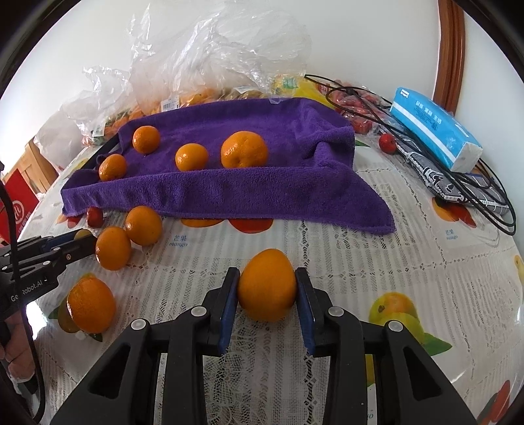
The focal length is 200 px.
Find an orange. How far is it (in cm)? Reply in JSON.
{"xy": [267, 285], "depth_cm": 9.8}
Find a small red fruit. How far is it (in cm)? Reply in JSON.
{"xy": [387, 143], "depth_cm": 21.9}
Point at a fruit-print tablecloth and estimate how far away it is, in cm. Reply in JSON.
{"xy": [377, 255], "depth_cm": 13.2}
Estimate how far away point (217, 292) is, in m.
0.093
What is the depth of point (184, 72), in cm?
27.1
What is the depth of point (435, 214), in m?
0.149
